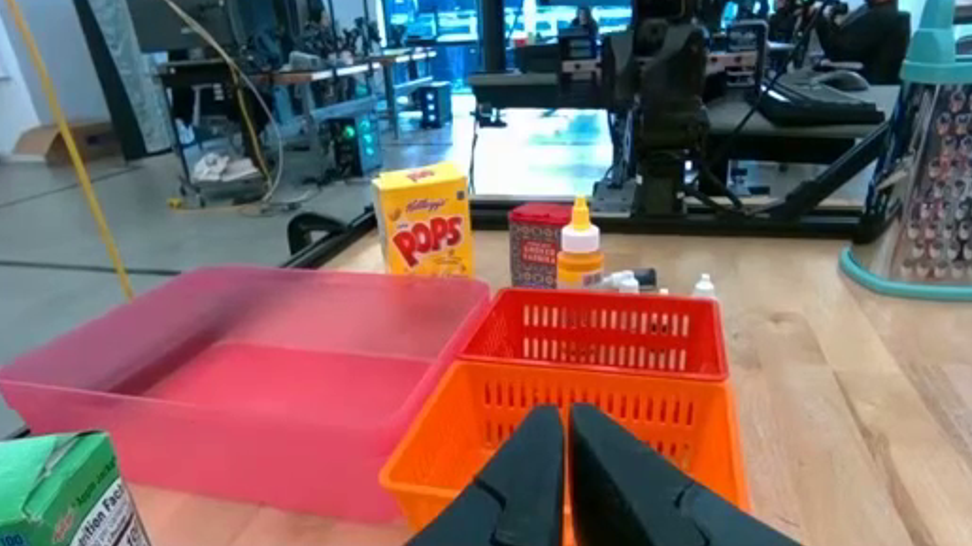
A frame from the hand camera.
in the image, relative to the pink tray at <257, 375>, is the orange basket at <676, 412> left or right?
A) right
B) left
A
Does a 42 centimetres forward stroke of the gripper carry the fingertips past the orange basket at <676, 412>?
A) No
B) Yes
B
